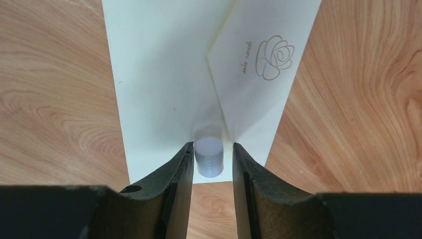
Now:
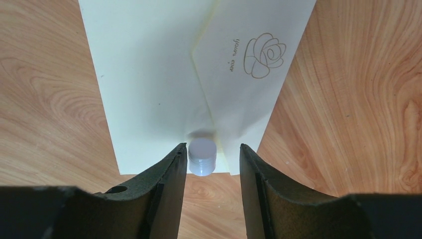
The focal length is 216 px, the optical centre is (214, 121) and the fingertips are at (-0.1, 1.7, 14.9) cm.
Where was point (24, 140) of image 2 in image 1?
[55, 178]
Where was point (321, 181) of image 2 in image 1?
[338, 186]
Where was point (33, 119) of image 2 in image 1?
[63, 158]
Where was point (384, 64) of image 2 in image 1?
[377, 68]
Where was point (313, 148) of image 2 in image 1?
[324, 154]
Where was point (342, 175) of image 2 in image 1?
[358, 178]
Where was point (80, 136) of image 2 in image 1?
[105, 168]
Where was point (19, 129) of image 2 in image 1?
[51, 168]
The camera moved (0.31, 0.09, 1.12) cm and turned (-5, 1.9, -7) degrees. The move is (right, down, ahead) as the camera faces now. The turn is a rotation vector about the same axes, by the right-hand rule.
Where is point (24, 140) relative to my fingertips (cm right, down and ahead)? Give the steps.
In image 1: (55, 178)
Lens distortion: small
With the camera's turn undone = (55, 178) rotated by (5, -1.9, 7) degrees = (42, 139)
Shift in x = 42 - 24 = 18 px
Pixels from centre = 42 - 214 = -172 px
Depth = (focal length × move right - pixels from centre × move ahead) / shift = (216 × 0.31 - (-172) × 1.12) / 18 = (66.96 - (-192.64)) / 18 = 259.6 / 18 = 14.4 cm
Right of the camera ≈ -12.9 cm
Down from the camera ≈ 1.3 cm
Offset = (right, down, depth) - fingertips = (-12.9, 1.3, 14.4) - (-0.1, 1.7, 14.9) = (-12.8, -0.4, -0.5) cm
Between the fingers? no
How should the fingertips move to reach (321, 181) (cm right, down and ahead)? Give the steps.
In image 1: (338, 186)
Lens distortion: small
With the camera's turn undone = (338, 186) rotated by (5, -1.9, 7) degrees = (319, 178)
Shift in y = 178 - 181 = -3 px, too small to triangulate
Estimated depth ≈ 23.1 cm
Right of the camera = (x - centre x) × depth / focal length = (321 - 214) × 23.1 / 216 = 11.4 cm
Down from the camera = (y - centre y) × depth / focal length = (181 - 121) × 23.1 / 216 = 6.4 cm
Offset = (right, down, depth) - fingertips = (11.4, 6.4, 23.1) - (-0.1, 1.7, 14.9) = (11.5, 4.7, 8.2) cm
Between the fingers? no
